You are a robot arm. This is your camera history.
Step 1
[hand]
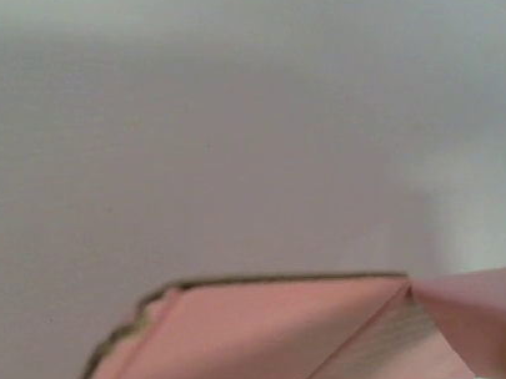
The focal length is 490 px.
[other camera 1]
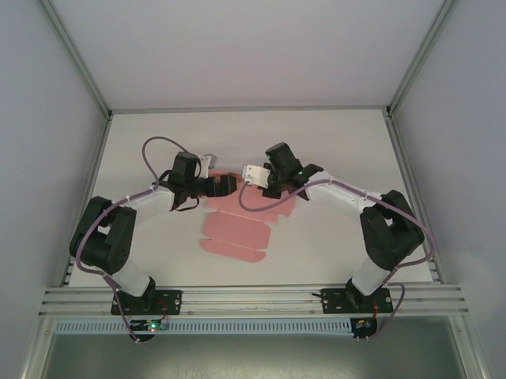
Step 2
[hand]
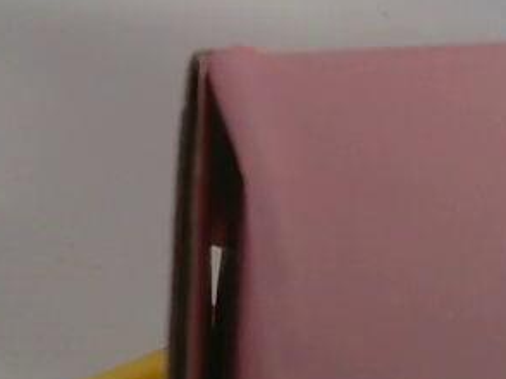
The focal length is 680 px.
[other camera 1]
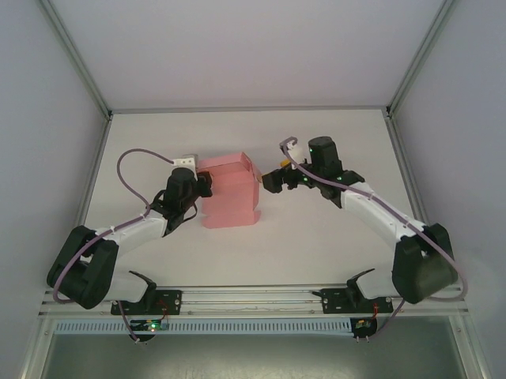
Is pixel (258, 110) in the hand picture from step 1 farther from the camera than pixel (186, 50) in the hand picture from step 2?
no
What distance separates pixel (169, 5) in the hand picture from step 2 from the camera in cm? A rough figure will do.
29 cm
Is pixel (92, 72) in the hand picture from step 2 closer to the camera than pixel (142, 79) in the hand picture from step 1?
no
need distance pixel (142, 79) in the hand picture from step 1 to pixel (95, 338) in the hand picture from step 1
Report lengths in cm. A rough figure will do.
10 cm
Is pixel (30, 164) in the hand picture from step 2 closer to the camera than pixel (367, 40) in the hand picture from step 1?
yes
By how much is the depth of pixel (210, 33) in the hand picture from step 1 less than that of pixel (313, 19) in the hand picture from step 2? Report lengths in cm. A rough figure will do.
11 cm
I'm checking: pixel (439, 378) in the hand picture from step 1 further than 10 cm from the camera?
yes
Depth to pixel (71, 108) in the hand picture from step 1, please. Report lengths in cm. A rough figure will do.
17 cm
